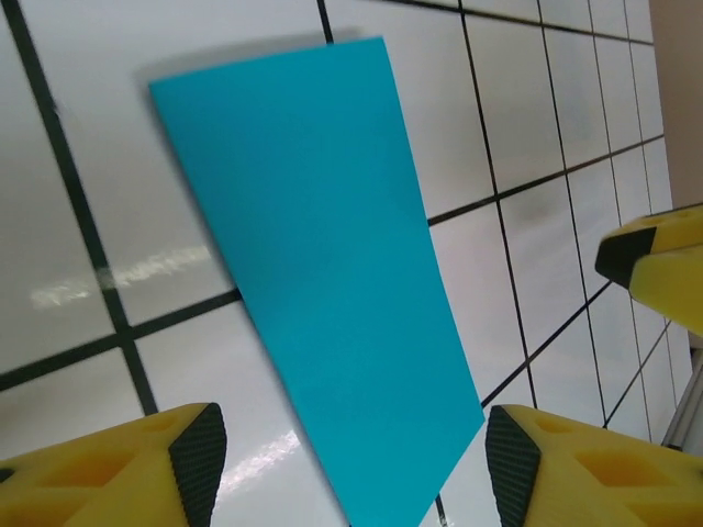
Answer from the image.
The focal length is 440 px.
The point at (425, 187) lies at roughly 20 cm from the camera.
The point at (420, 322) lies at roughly 19 cm from the camera.
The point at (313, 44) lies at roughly 16 cm from the camera.
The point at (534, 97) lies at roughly 28 cm from the camera.
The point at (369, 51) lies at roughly 18 cm from the camera.
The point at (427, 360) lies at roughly 20 cm from the camera.
